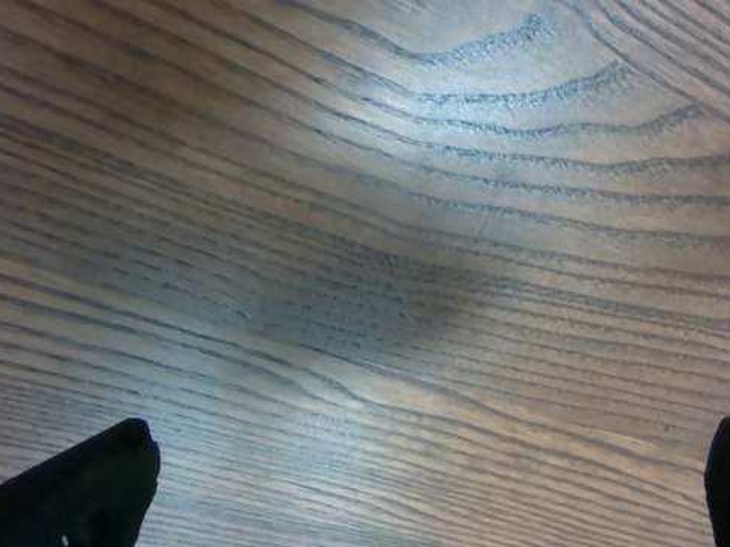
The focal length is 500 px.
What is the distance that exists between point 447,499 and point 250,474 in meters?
0.079

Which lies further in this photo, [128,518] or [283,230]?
[283,230]

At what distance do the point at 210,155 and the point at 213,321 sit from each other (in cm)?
5.2

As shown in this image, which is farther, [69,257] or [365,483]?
[365,483]

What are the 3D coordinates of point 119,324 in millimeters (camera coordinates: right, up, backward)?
(-76, -16, -159)

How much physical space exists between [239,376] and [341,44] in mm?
109

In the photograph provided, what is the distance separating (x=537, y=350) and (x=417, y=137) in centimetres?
8.9

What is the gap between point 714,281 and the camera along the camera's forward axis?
0.174 metres

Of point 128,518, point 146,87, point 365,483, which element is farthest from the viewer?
point 365,483

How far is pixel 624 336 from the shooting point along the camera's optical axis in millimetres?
178

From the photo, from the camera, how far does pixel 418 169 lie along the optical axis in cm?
15.0

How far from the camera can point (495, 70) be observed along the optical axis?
141 millimetres

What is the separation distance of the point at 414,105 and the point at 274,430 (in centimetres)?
12.0

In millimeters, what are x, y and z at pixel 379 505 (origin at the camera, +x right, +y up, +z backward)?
(6, -92, -195)

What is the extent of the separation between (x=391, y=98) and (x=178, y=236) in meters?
0.075

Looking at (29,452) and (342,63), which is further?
(29,452)

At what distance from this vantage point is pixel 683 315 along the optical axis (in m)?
0.177

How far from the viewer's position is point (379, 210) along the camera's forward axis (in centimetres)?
15.3

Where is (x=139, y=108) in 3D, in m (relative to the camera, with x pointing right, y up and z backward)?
(-0.061, 0.045, -0.138)

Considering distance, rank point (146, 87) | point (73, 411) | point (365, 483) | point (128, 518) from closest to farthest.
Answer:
point (128, 518) < point (146, 87) < point (73, 411) < point (365, 483)

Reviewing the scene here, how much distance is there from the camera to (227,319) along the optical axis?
6.36 inches

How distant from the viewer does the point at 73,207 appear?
0.477 ft

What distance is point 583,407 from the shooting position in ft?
0.617
